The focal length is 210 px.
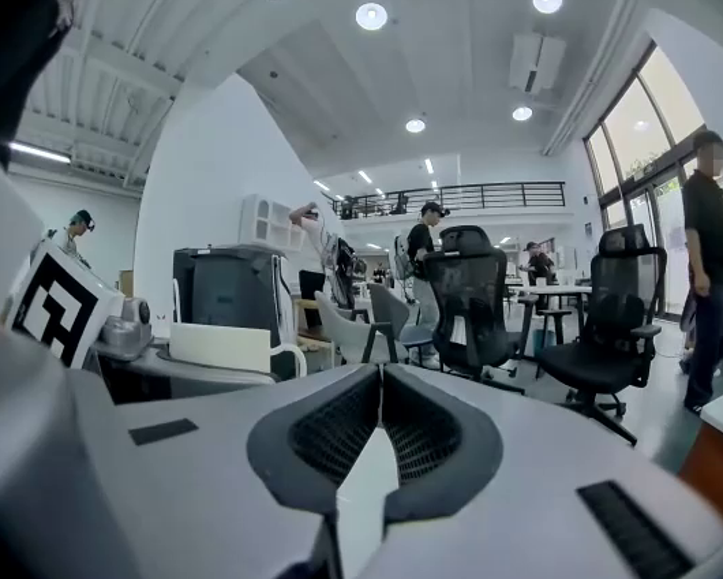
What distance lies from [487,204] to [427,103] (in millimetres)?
3259

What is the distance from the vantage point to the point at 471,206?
200.48 inches

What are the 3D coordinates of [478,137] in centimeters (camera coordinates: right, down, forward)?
(330.1, -431.4, 439.3)

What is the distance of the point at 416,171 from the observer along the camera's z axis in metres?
5.926

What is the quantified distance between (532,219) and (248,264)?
20.073 feet

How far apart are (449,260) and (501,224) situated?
4.989 m

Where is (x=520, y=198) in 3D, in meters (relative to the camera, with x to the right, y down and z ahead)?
(4.300, -2.389, 4.308)

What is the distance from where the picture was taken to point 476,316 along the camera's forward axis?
1051 mm

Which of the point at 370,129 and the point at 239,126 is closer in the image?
the point at 239,126

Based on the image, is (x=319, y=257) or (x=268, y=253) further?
(x=319, y=257)

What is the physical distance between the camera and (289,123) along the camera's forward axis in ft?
16.707

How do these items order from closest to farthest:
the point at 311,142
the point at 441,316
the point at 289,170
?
the point at 441,316
the point at 289,170
the point at 311,142

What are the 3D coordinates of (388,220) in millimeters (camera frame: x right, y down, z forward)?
(846, -2224, 6354)

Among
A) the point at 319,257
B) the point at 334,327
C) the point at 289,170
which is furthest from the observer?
the point at 289,170

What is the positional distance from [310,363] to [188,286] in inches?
49.06

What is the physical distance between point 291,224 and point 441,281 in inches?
108.43

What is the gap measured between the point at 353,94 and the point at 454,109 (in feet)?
9.121

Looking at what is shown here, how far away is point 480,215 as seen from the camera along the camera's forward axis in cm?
473.6

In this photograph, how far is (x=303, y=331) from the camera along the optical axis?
1.697m

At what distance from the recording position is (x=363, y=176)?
21.894ft

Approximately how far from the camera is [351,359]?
1.100 m

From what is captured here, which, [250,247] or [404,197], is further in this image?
[404,197]

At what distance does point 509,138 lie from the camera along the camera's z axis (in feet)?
13.113
